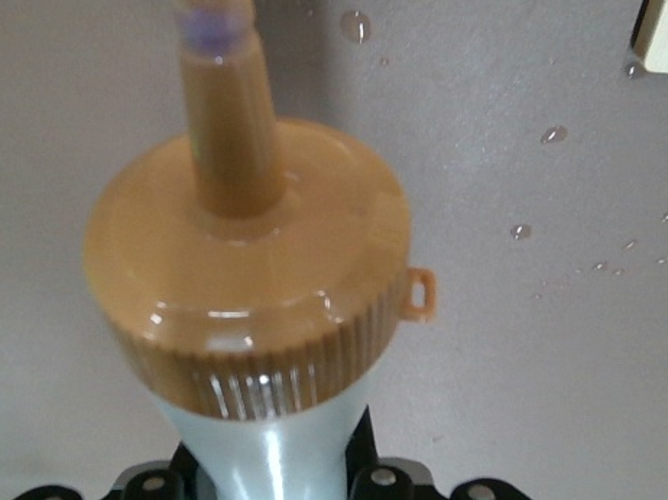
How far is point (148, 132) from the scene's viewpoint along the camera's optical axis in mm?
300

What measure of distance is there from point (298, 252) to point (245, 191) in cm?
1.4

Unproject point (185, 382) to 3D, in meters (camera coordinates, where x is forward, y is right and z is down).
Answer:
(0.088, -0.023, 0.021)

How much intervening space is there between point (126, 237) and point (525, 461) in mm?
470

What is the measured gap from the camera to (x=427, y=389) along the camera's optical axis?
0.43 metres

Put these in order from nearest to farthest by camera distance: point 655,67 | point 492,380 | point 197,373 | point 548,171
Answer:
point 197,373 < point 655,67 < point 548,171 < point 492,380

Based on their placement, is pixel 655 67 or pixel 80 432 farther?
pixel 80 432

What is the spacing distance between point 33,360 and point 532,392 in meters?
0.40

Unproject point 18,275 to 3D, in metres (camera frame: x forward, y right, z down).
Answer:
(0.389, -0.223, 0.018)

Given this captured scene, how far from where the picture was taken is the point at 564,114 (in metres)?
0.27

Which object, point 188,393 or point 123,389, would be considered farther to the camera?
point 123,389

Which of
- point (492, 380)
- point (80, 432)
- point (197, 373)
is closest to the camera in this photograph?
point (197, 373)

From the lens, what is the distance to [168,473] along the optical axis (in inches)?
4.72

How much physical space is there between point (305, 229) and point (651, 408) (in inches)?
16.31

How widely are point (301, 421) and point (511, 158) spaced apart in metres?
0.23

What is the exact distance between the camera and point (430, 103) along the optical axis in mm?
273

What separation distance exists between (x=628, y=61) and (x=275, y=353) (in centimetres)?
23.9

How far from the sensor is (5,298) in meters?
0.41

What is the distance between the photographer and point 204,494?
132mm

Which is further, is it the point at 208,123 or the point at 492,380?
the point at 492,380

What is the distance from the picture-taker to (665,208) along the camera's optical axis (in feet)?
0.99

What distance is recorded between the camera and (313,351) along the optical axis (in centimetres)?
8.8

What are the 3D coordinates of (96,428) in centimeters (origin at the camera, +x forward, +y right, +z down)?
(52.0, -22.2, 16.6)
